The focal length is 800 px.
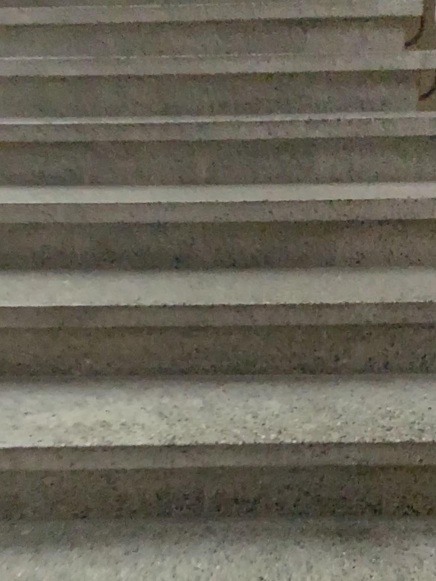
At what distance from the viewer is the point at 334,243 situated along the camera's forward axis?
1.85m

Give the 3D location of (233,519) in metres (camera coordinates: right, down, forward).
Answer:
(0.03, 0.40, 1.36)

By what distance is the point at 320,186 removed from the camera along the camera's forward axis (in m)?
1.89

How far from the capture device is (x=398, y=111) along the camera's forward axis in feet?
7.01

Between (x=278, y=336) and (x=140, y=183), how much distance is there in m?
0.72

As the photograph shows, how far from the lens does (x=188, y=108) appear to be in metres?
2.33

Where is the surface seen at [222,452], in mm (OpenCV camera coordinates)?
(8, 271, 1321)

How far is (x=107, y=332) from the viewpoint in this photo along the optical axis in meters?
1.58

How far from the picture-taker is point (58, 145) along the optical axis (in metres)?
2.14

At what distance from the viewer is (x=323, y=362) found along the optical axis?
1613mm

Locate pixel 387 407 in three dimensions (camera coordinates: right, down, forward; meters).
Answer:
(0.31, 0.21, 1.43)

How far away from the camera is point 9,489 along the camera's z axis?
4.41ft

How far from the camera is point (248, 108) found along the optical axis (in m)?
2.33

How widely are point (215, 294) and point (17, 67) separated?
1161 mm

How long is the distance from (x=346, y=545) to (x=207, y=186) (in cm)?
97

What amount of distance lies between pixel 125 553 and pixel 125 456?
160 millimetres
